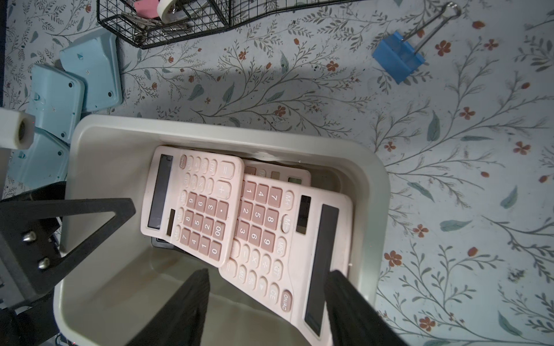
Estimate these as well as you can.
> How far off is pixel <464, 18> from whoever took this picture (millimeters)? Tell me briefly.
Around 237mm.
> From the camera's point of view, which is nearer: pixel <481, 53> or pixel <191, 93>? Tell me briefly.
Should be pixel <481, 53>.
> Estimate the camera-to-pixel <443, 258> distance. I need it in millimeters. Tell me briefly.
Maybe 244mm.
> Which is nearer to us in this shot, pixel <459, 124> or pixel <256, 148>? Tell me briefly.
I'd say pixel <256, 148>.
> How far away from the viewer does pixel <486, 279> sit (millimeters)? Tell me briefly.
Maybe 235mm.
